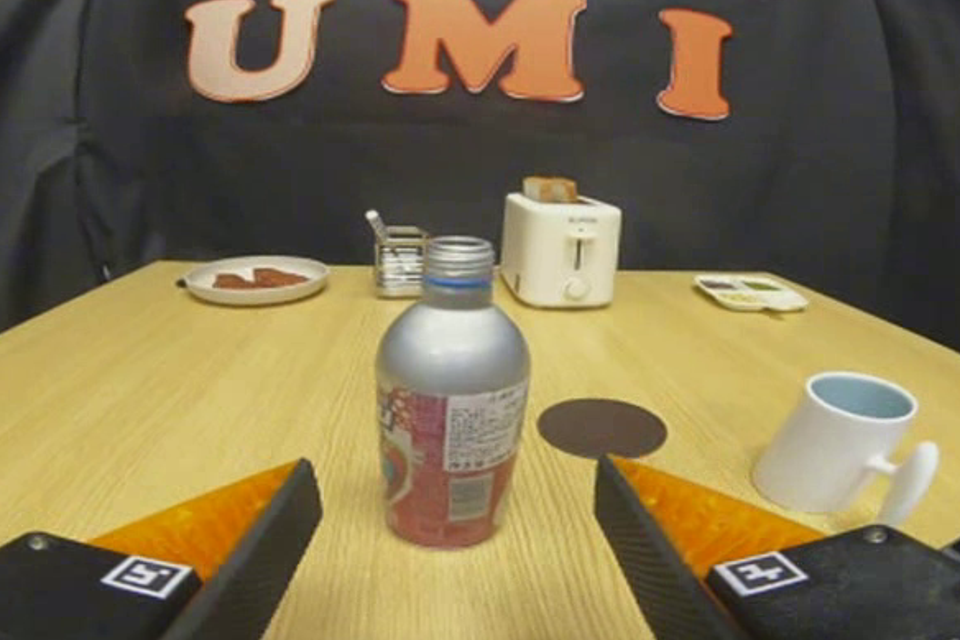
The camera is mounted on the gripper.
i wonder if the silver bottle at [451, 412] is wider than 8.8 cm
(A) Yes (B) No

(B) No

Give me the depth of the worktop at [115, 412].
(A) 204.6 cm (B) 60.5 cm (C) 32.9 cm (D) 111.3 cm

(C) 32.9 cm

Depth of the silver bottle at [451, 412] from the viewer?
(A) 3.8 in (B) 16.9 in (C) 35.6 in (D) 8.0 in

(D) 8.0 in

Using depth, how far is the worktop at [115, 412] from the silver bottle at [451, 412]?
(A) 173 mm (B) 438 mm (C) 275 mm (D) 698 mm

(C) 275 mm

